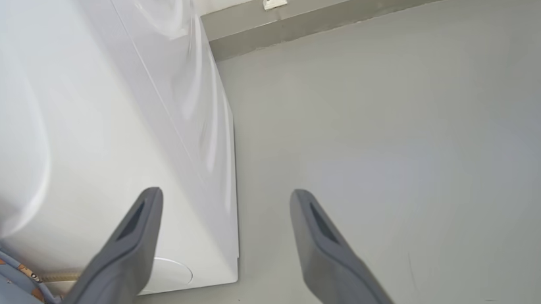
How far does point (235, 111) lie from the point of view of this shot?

Roughly 28.9 inches

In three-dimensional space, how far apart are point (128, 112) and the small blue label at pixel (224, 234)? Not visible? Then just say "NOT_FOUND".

NOT_FOUND

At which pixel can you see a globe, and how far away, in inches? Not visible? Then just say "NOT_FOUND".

NOT_FOUND

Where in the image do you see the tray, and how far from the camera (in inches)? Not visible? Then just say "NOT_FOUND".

NOT_FOUND

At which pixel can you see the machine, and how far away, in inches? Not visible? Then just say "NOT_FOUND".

(91, 74), 8.1 inches

